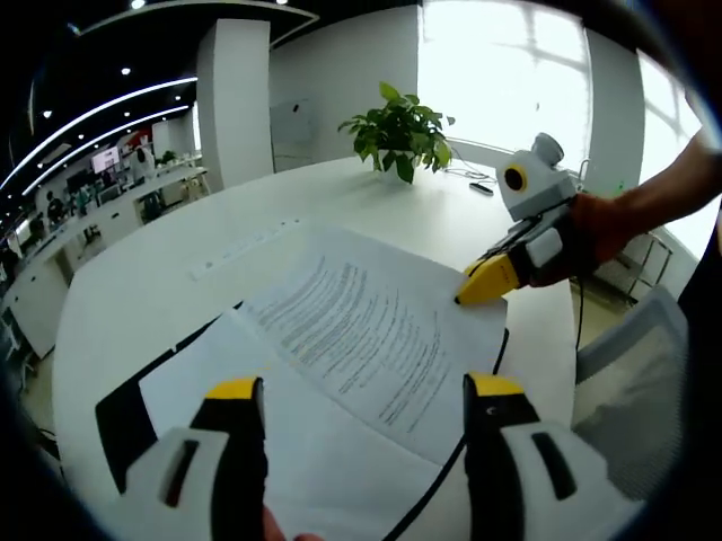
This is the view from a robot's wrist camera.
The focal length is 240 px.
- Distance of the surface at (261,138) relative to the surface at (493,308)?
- My estimate is 3037 mm.
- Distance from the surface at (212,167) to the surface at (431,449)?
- I get 3052 mm.
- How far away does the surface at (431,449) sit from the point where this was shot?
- Roughly 151 mm.
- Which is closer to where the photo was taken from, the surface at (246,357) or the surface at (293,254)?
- That's the surface at (246,357).
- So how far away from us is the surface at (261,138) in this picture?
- 2358 mm, roughly.
